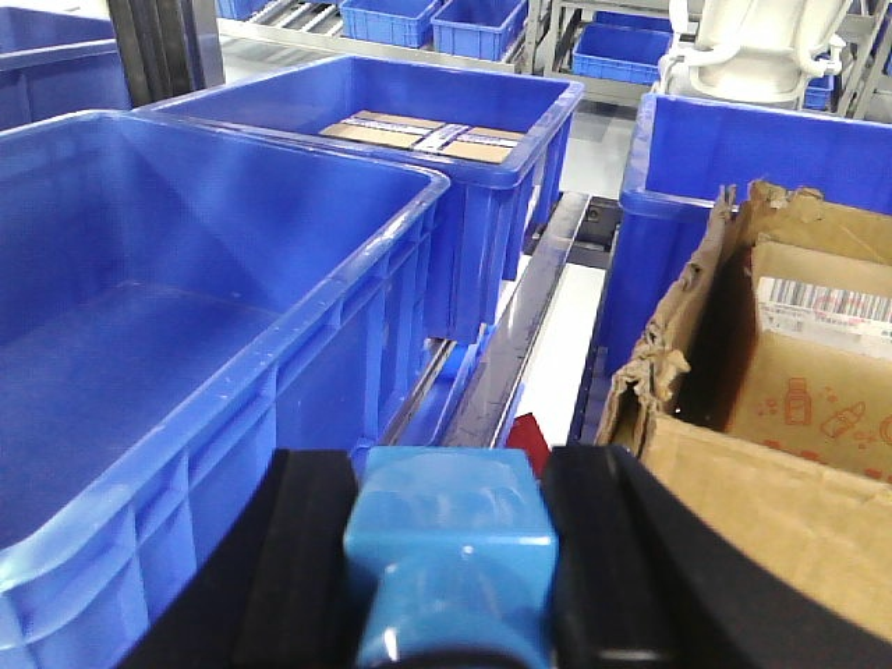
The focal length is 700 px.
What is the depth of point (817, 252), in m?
0.46
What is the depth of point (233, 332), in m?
0.60
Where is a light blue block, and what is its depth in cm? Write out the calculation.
Pixel: (448, 535)
Edge pixels: (346, 557), (556, 557)
Size in pixels = 556 - 346 = 210 px
True size ~ 2.7 cm
Distance = focal length * true size / size in pixels = 700 * 2.7 / 210 = 9.0 cm
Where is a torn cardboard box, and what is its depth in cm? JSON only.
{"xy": [781, 418], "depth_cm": 34.9}
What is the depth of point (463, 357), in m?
0.62
